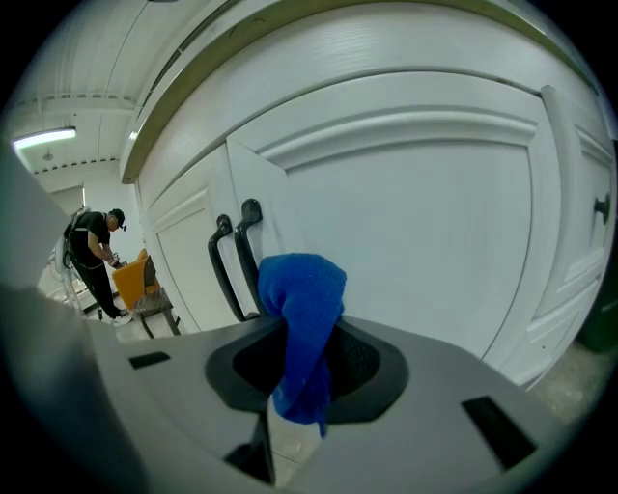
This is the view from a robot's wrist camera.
estimated depth of the cloth at pixel (305, 289): 0.087 m
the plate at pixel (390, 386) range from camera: No plate visible
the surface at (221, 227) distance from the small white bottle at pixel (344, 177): Not in view
sensor-to-door at pixel (415, 221) distance: 0.079 m
the handles at pixel (247, 262) camera range: 0.098 m
